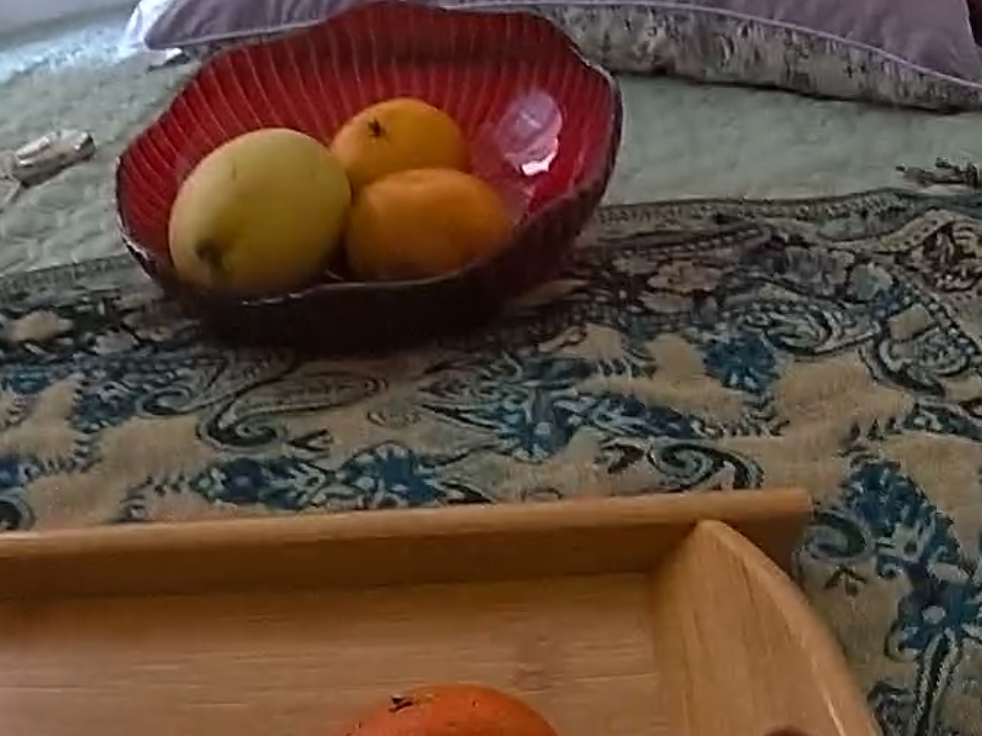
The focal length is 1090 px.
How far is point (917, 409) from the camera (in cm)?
31.2
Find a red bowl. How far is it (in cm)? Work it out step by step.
Location: (534, 110)
Opposite edges: (133, 252), (618, 104)
Apparent size = √((618 − 133)² + (252 − 104)²) = 507 px
True size ≈ 20.7 cm
Depth = focal length × true size / apparent size = 1090 × 20.7 / 507 = 44.5 cm
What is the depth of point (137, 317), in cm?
44.1
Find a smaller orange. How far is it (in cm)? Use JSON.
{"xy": [422, 222], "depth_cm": 41.0}
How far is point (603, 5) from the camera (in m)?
0.690
